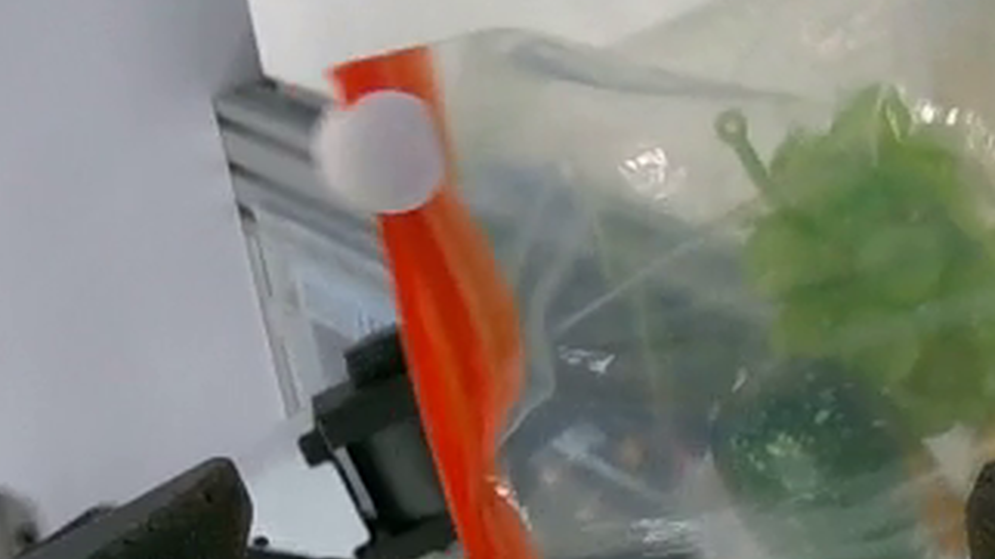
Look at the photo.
Tell me whether the jaws would still fall short of the bag located at (665, 390) once pushed 5 centimetres along their axis. True or false? true
Does reaching the bag located at (665, 390) mean moving the hand left or right? right
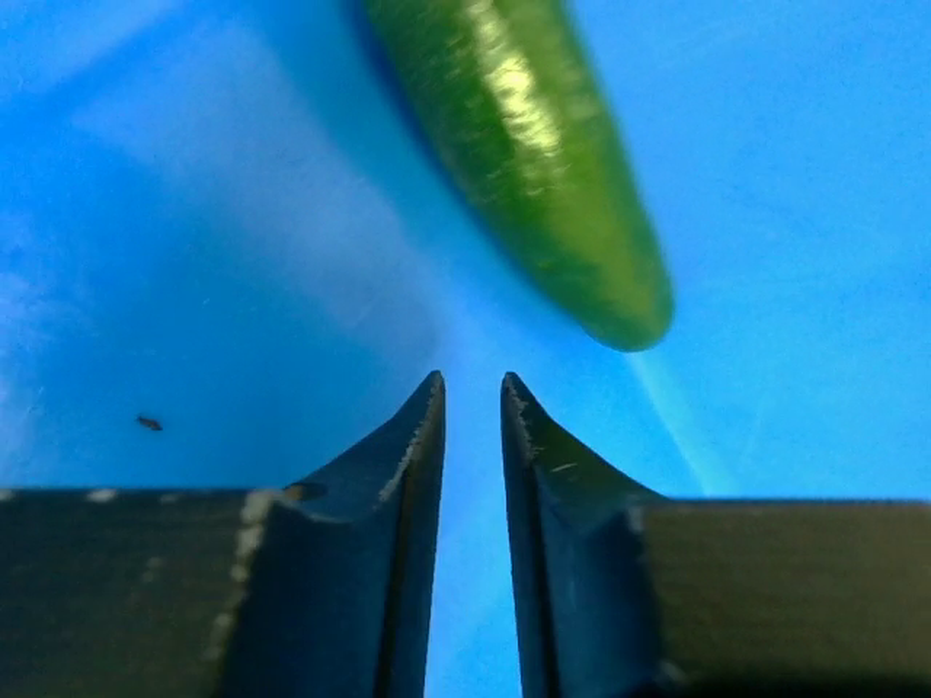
Tell me whether the jaws would still fall short of the dark green cucumber located at (499, 83) once pushed 3 centimetres along their axis. True or false? true
Does reaching the dark green cucumber located at (499, 83) mean moving the hand left or right? right
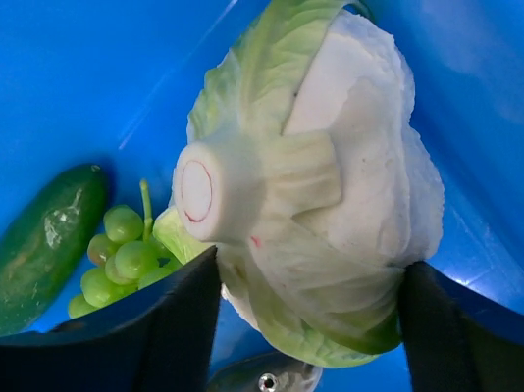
Tell me whether the jaws would still fall short of the dark green cucumber located at (36, 254) once pushed 11 centimetres along their axis. True or false? false
Does reaching the dark green cucumber located at (36, 254) mean moving the hand left or right? left
